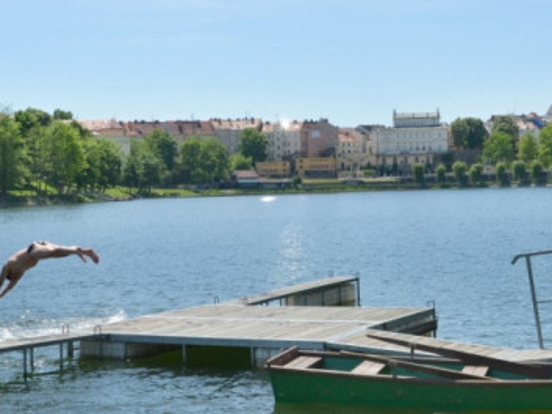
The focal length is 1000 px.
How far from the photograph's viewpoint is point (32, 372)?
24572mm

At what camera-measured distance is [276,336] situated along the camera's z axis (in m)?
23.6

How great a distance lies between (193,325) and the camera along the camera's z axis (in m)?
26.0

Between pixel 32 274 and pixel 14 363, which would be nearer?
pixel 14 363

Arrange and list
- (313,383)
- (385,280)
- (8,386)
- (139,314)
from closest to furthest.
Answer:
(313,383) < (8,386) < (139,314) < (385,280)

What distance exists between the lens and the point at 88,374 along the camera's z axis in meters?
24.3

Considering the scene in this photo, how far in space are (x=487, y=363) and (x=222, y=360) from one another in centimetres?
808

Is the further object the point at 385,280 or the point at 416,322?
the point at 385,280

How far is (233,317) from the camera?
88.8ft

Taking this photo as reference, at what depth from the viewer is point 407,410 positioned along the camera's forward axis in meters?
18.7

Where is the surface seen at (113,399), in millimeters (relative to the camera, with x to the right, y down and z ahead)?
(-3457, 4100, 21483)

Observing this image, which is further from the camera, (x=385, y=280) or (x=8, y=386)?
(x=385, y=280)

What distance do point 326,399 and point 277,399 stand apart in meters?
0.98

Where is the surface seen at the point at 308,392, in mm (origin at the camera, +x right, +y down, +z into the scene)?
(637, 3601, 19345)

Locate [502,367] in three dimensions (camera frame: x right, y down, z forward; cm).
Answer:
(433, 308, 1896)

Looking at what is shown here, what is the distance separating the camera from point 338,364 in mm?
20571

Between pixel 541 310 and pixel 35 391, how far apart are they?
18.0m

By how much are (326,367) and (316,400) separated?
52.2 inches

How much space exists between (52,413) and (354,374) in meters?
6.28

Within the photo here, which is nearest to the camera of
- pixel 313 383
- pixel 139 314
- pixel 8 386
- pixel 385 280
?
pixel 313 383

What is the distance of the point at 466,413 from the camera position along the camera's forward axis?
18.2m

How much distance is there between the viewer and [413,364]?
1863 centimetres

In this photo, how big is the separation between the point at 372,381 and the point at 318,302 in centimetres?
1475
